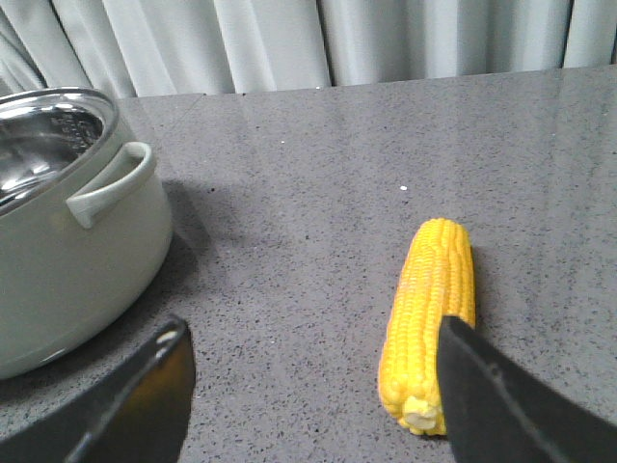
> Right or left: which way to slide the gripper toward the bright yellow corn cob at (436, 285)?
right
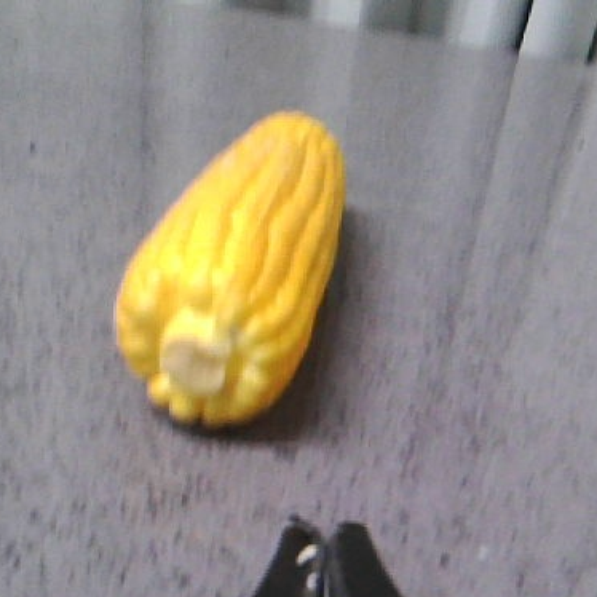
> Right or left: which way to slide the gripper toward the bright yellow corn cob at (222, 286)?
left
